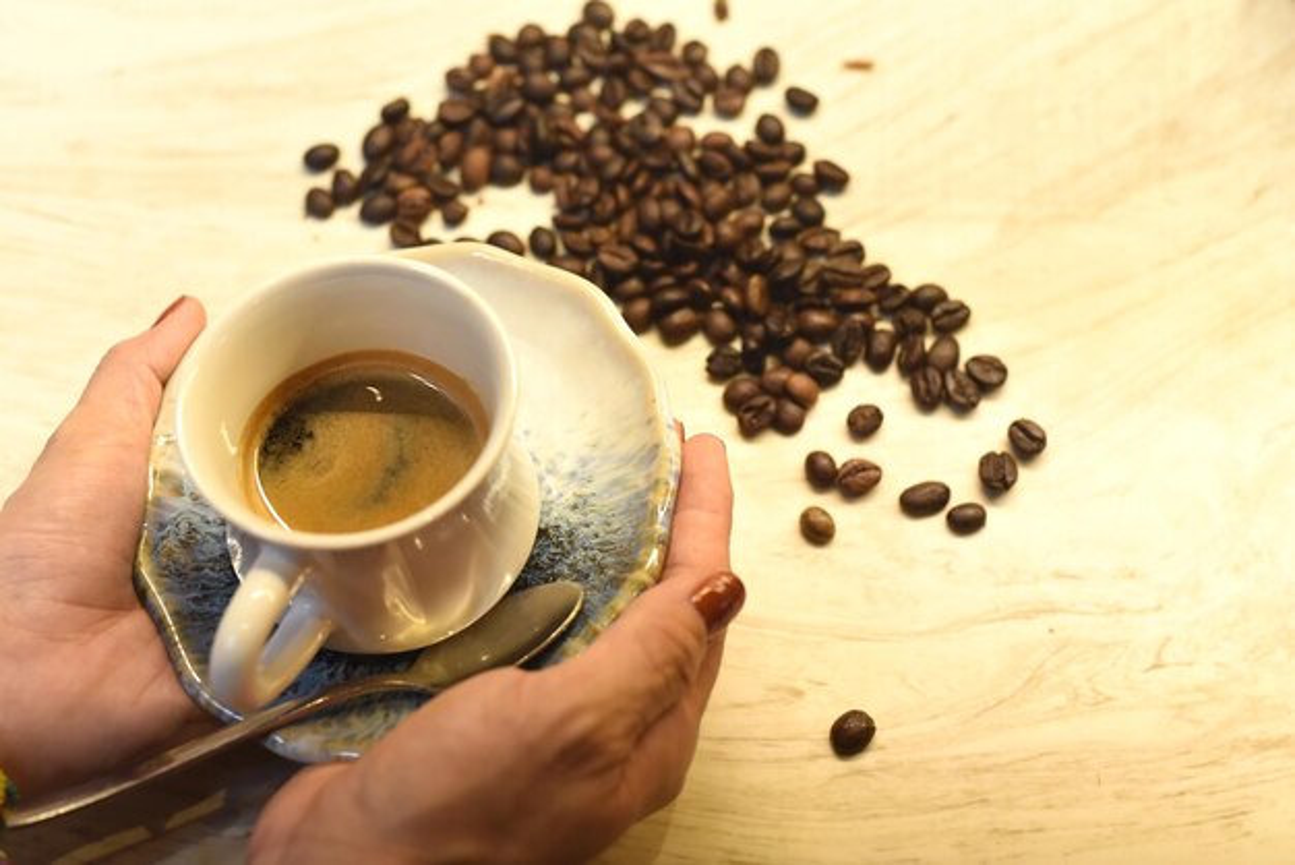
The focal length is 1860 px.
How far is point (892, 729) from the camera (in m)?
0.519
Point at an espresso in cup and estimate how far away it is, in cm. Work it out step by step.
Pixel: (360, 441)
Endpoints: (245, 476), (480, 406)
Size in the image = sqrt((480 - 245)**2 + (476 - 406)**2) = 245 px
True size ~ 5.9 cm
Depth = focal length * true size / size in the image = 1860 * 5.9 / 245 = 44.8 cm
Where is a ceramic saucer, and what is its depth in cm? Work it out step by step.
Pixel: (565, 443)
Endpoints: (168, 654), (660, 385)
Size in the image = sqrt((660 - 168)**2 + (654 - 385)**2) = 561 px
True size ~ 14.2 cm
Depth = focal length * true size / size in the image = 1860 * 14.2 / 561 = 47.1 cm
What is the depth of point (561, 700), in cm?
40.8
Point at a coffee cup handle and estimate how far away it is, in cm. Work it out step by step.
Pixel: (253, 640)
Endpoints: (236, 710), (294, 557)
Size in the image = sqrt((294 - 236)**2 + (710 - 557)**2) = 164 px
True size ~ 3.5 cm
Depth = focal length * true size / size in the image = 1860 * 3.5 / 164 = 39.7 cm
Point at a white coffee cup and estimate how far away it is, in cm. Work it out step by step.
Pixel: (367, 563)
Endpoints: (342, 650), (371, 257)
Size in the image = sqrt((371 - 342)**2 + (650 - 257)**2) = 394 px
True size ~ 9.0 cm
Depth = focal length * true size / size in the image = 1860 * 9.0 / 394 = 42.5 cm
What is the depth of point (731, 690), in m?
0.525
